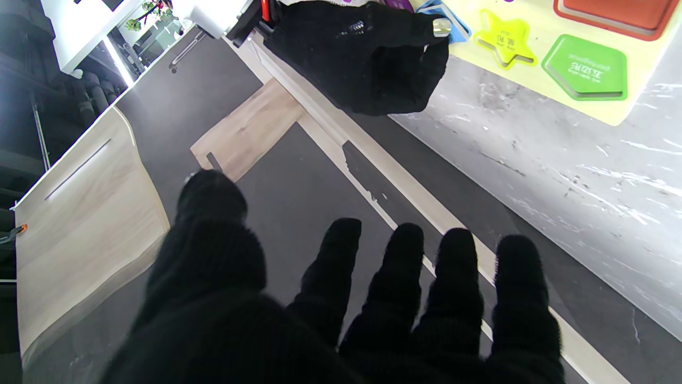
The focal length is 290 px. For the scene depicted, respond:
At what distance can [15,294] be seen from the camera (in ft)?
3.150

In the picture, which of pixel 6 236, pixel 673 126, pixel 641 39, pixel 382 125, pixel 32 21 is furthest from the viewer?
pixel 32 21

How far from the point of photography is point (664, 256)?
0.252 metres

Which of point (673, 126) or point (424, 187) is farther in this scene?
point (424, 187)

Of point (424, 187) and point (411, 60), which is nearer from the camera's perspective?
point (411, 60)

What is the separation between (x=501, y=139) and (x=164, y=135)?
92.3 centimetres

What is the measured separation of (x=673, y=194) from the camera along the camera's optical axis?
7.43 inches

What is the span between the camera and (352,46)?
19.4 centimetres

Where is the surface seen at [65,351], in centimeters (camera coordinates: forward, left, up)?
(79.4, 77.3, -45.5)

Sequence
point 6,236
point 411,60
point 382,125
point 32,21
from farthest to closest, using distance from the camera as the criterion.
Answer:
point 32,21 > point 6,236 > point 382,125 > point 411,60

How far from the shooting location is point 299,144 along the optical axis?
70.7cm

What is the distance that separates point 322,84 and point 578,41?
0.512ft

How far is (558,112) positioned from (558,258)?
1.072 feet

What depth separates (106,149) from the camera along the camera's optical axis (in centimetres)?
97.2

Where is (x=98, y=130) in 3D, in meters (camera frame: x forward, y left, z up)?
(1.028, 0.876, 0.206)

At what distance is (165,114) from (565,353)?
3.655 ft

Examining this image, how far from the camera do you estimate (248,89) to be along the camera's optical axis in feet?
2.683

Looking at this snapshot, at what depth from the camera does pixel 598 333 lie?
1.315 ft

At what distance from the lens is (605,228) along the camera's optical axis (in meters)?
0.296

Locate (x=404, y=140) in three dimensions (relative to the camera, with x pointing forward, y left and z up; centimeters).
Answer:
(60.3, -12.6, 10.0)

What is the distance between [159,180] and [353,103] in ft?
2.684

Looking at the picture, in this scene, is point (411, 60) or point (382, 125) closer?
point (411, 60)

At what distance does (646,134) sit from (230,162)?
768mm
